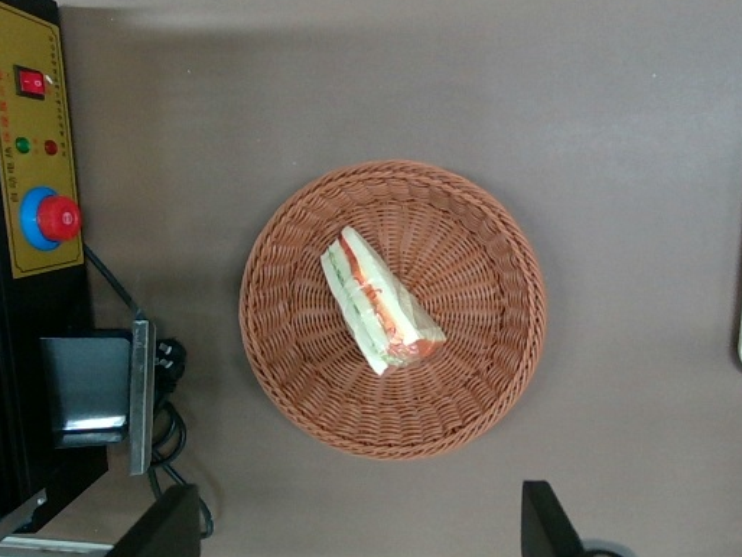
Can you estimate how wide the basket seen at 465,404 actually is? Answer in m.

around 0.289 m

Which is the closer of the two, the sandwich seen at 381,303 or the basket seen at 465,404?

the sandwich

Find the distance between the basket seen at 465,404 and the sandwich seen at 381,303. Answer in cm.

around 15.8 cm

